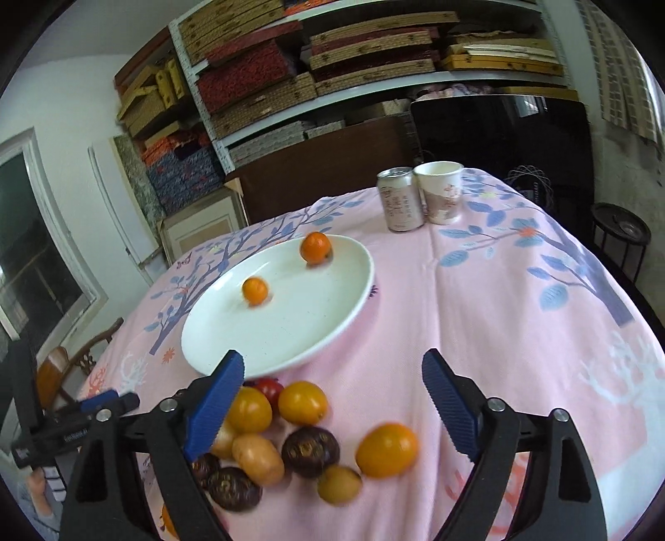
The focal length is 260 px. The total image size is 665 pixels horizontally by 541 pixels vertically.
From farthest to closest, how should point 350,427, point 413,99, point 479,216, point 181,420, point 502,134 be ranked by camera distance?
1. point 413,99
2. point 502,134
3. point 479,216
4. point 350,427
5. point 181,420

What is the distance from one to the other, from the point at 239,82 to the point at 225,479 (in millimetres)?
1261

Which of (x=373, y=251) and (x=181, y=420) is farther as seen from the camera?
(x=373, y=251)

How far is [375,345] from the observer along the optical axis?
0.765 feet

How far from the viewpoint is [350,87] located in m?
0.872

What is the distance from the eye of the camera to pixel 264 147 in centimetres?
110.4

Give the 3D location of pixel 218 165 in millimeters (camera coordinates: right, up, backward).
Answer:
(-638, 650, -1203)

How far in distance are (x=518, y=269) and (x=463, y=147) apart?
2.946 feet

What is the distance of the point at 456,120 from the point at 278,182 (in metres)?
0.856

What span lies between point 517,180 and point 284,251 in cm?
107.6

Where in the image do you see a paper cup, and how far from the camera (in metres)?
(439,191), 0.324 metres

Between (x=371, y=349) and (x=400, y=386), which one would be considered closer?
(x=400, y=386)

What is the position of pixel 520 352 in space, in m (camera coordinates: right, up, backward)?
(0.149, -0.055, -0.160)

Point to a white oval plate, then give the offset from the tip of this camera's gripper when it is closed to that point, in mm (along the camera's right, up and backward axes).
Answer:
(290, 333), offset (-48, -17, -144)

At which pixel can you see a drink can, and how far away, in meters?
(400, 199), 0.350 meters

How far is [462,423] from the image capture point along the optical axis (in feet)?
0.223

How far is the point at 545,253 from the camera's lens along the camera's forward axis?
0.217m

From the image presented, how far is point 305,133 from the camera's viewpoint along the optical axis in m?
1.068

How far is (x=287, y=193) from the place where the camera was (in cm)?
116.0

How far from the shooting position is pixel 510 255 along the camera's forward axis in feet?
0.797
